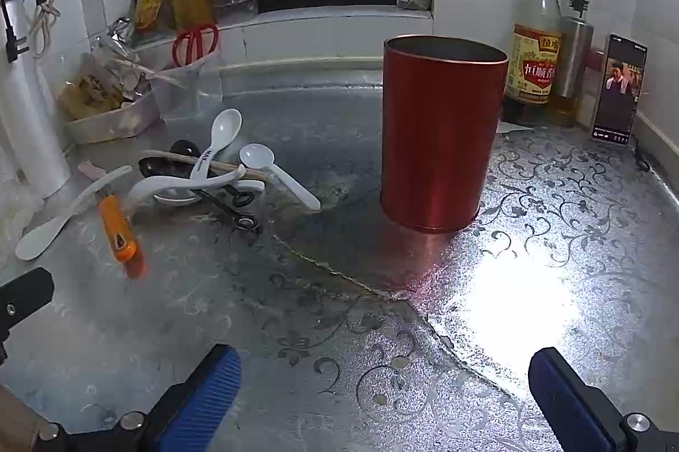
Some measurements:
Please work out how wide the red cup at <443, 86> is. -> about 0.08 meters
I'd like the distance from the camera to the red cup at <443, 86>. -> about 0.20 meters
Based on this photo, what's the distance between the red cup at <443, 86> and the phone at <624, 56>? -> about 0.36 meters
